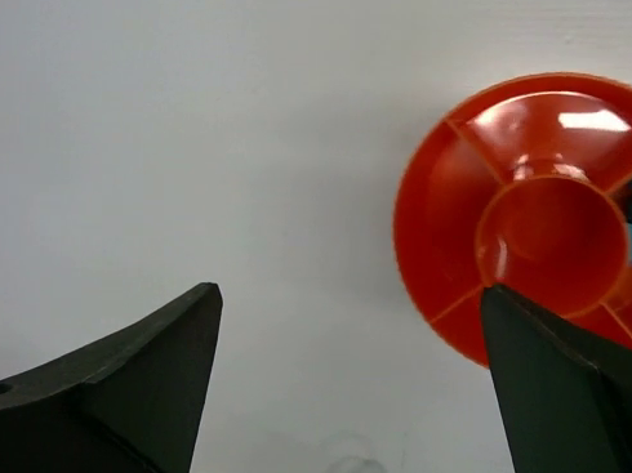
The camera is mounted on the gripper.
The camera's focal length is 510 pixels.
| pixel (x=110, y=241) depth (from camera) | 46 centimetres |
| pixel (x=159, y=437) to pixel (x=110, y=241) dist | 38 centimetres |
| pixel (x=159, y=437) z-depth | 11 centimetres |
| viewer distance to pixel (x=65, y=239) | 48 centimetres |
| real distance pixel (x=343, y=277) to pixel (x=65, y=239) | 27 centimetres |
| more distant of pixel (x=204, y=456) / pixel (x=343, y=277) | pixel (x=204, y=456) |
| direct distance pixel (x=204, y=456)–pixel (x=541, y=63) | 42 centimetres |
